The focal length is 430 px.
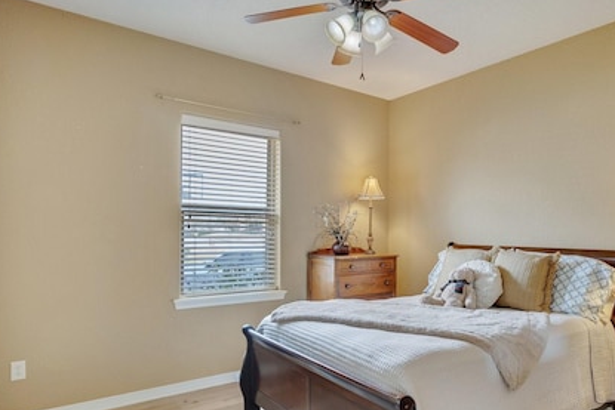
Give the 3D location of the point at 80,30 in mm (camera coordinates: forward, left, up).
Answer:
(3211, 1585, 1218)

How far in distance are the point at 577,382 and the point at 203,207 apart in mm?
2926

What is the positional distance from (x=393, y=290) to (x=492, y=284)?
1456mm

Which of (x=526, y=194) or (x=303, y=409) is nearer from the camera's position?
(x=303, y=409)

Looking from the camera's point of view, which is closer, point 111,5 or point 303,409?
point 303,409

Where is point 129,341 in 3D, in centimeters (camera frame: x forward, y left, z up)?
(324, 133, -103)

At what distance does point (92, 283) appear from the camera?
313 centimetres

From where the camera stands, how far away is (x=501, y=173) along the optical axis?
12.2ft

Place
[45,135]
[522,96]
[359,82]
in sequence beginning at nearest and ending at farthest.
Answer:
1. [45,135]
2. [522,96]
3. [359,82]

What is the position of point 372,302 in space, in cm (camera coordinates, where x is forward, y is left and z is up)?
(294, -46, -69)

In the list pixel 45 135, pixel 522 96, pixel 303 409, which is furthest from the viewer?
pixel 522 96

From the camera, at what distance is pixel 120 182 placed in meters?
3.28

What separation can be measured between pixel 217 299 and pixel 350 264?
3.97 feet

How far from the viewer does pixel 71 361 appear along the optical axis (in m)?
3.03

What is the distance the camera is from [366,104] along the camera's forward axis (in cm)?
472

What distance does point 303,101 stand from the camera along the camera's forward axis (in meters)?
4.23

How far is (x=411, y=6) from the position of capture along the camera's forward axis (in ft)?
9.55

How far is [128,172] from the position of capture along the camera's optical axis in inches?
130

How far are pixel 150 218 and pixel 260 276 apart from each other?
1.09 meters

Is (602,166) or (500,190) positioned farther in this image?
(500,190)

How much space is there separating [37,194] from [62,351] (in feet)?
3.56

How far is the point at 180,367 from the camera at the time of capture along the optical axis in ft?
11.2

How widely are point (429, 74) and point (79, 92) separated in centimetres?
294
